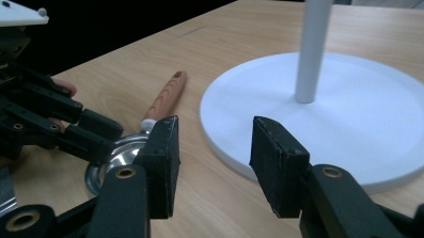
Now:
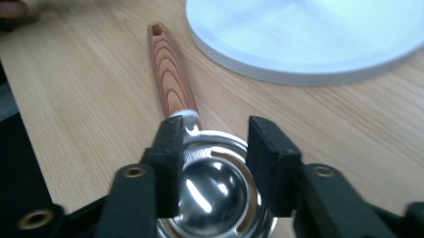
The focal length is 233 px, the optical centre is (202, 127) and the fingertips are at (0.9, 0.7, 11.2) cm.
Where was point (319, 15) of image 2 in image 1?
[328, 120]
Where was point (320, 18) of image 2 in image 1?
[331, 123]
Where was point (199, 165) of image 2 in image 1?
out of view
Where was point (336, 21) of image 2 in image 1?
[347, 126]
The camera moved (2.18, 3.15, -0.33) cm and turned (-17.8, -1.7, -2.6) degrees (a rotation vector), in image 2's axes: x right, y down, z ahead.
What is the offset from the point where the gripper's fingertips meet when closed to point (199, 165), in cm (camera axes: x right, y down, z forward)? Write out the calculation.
In image 1: out of view, so can't triangulate
Estimated depth ≈ 10.9 cm
Right of the camera = (x - centre x) · depth / focal length = (199 - 202) · 10.9 / 233 = -0.1 cm
Down from the camera = (y - centre y) · depth / focal length = (165 - 127) · 10.9 / 233 = 1.8 cm
From the fingertips = (right, down, depth) - fingertips = (-0.1, 1.8, 10.9) - (0.9, 0.7, 11.2) = (-1.0, 1.1, -0.3) cm
Between the fingers? yes
